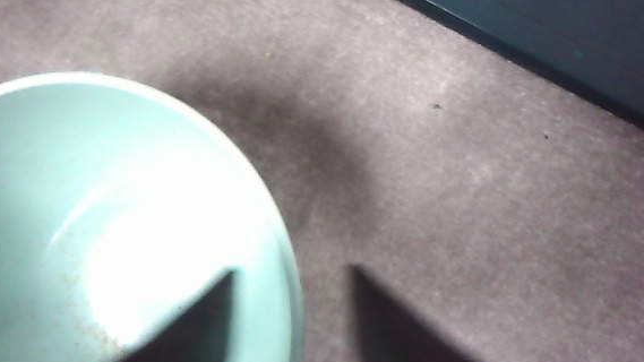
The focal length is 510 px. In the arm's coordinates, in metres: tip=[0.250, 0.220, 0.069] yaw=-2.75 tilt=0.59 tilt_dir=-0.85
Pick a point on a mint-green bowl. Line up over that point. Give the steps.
Mint-green bowl: pixel (86, 204)
Going straight down, the gripper lands at: (294, 282)
Gap right in the image ≈ -0.077 m
Gap up in the image ≈ 0.023 m
Image right, in the arm's axes = (cos(yaw), sin(yaw)) = (cos(-2.75), sin(-2.75)) = (-0.924, -0.382)
Image up, in the arm's axes = (-sin(yaw), cos(yaw)) = (0.382, -0.924)
Move = gap right × image right + gap up × image up = -0.077 × (-0.924, -0.382) + 0.023 × (0.382, -0.924) = (0.080, 0.008) m
New position = tip + move = (0.250, 0.220) + (0.080, 0.008) = (0.330, 0.228) m
Length of the move = √(0.080² + 0.008²) = 0.080 m
Lined up to begin with (within 0.02 m)? 0.080 ≥ 0.02, so no
